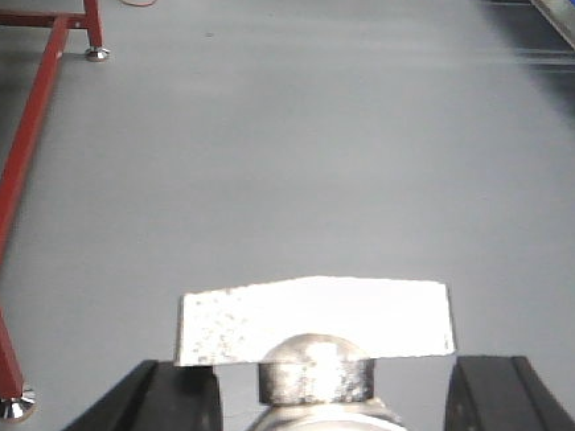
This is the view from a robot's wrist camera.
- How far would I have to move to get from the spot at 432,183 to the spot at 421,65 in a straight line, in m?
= 0.65
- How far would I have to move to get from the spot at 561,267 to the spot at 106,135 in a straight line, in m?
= 1.30
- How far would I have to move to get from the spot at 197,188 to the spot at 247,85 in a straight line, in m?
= 0.52
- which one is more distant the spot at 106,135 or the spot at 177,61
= spot at 177,61
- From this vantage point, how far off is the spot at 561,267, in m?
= 1.69
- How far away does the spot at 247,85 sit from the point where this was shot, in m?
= 2.15
